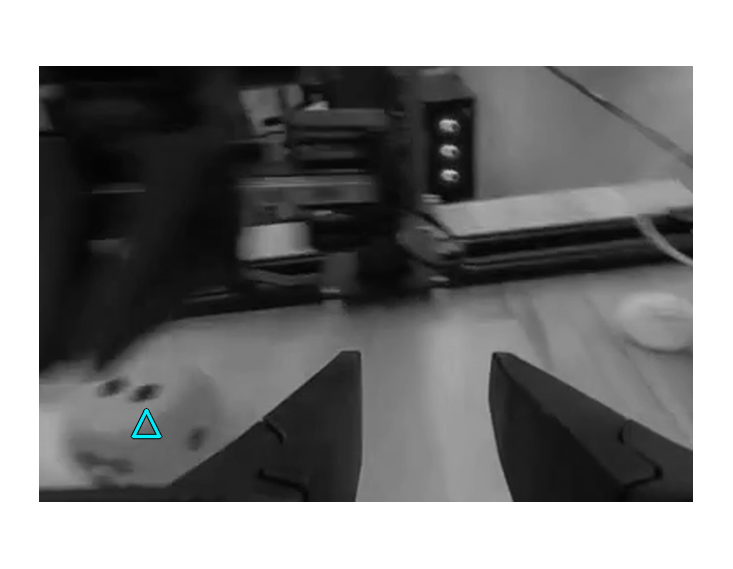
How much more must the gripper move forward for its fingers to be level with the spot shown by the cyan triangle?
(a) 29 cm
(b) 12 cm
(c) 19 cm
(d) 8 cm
(c)
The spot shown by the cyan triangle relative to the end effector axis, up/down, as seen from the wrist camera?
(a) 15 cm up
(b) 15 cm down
(b)
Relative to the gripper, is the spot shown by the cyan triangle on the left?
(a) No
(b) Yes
(b)
